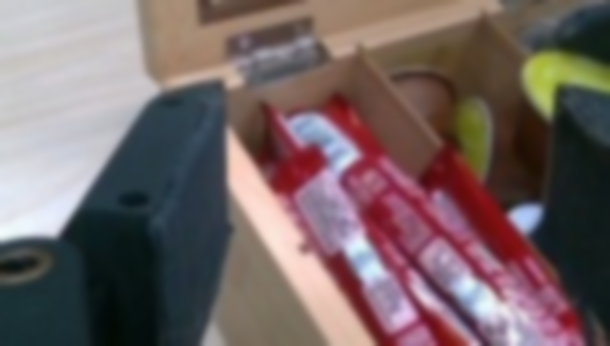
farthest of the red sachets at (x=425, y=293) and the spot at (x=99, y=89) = the spot at (x=99, y=89)
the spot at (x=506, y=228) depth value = 24.1 cm
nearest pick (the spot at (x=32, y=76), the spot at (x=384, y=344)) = the spot at (x=384, y=344)
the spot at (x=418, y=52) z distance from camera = 30.7 cm
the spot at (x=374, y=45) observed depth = 29.0 cm
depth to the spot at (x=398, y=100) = 27.3 cm
